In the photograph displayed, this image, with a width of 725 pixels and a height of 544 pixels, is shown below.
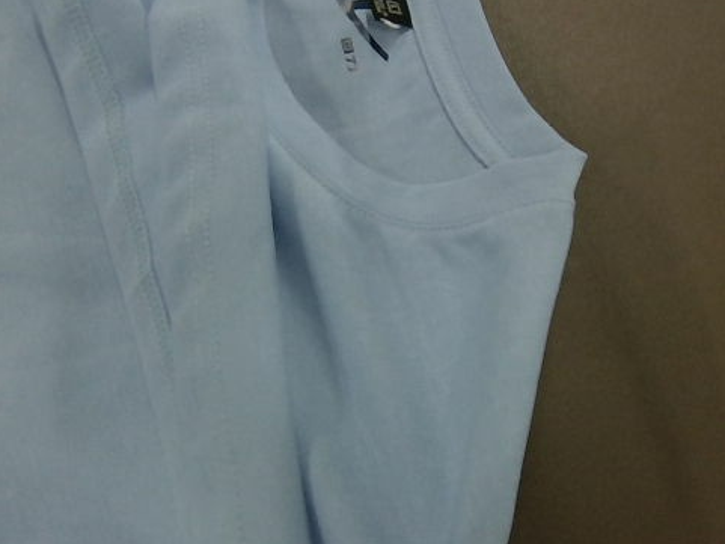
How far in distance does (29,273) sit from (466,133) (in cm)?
15.6

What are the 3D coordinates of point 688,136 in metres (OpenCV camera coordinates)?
(0.111, -0.046, 0.231)

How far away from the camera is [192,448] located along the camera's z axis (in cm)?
20.2

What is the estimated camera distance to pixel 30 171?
0.254 meters

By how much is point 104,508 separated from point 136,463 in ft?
0.053

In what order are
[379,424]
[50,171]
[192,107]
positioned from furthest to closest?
[50,171]
[192,107]
[379,424]

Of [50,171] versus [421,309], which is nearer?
[421,309]

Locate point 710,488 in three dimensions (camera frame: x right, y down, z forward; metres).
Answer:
(0.104, 0.065, 0.203)

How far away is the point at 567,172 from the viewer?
0.708ft

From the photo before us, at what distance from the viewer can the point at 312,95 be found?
24.9 cm

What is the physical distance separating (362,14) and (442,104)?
48 millimetres

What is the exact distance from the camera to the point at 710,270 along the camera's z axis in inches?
8.63

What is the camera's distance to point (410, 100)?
0.242m

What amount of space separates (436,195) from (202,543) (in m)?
0.123

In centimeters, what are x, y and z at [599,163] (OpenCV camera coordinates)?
(8.1, -3.7, 23.3)

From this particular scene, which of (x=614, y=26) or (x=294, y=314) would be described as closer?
(x=294, y=314)

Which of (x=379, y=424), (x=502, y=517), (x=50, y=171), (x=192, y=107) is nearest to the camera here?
(x=502, y=517)

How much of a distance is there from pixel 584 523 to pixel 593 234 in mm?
91

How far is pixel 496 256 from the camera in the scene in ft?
0.691

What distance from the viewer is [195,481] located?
0.198m

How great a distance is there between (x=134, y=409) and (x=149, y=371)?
15 mm

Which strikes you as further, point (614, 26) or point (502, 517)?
point (614, 26)

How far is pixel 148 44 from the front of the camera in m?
0.246
